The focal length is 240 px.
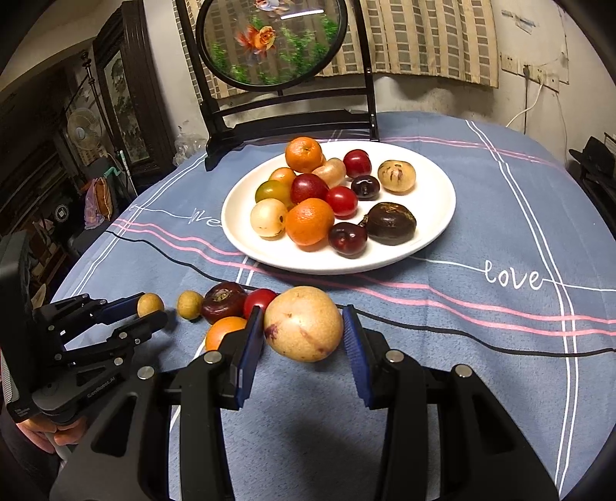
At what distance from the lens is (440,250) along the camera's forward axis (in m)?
0.191

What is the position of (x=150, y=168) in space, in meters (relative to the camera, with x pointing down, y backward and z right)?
(-0.574, -1.303, -1.064)

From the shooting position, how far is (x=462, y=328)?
0.436 ft

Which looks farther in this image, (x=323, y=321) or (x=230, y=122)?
(x=230, y=122)

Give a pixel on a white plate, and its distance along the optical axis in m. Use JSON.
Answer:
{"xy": [431, 209], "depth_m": 0.212}

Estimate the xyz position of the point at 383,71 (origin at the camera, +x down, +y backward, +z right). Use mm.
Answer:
(-736, -722, 322)

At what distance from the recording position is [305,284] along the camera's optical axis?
0.650ft

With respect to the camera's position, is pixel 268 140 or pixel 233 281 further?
pixel 268 140

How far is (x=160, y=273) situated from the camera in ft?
0.791

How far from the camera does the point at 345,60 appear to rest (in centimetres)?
67.5

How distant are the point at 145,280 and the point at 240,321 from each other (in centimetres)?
16.6

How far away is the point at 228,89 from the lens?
36.33 inches

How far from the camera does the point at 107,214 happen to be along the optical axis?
1.375m

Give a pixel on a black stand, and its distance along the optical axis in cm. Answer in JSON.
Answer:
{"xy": [285, 100], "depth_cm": 38.6}

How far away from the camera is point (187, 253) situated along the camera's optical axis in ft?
0.837

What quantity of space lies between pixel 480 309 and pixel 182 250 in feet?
1.026

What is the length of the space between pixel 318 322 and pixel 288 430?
0.272ft

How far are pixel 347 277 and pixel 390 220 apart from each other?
6.0 cm

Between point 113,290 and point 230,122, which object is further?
point 230,122
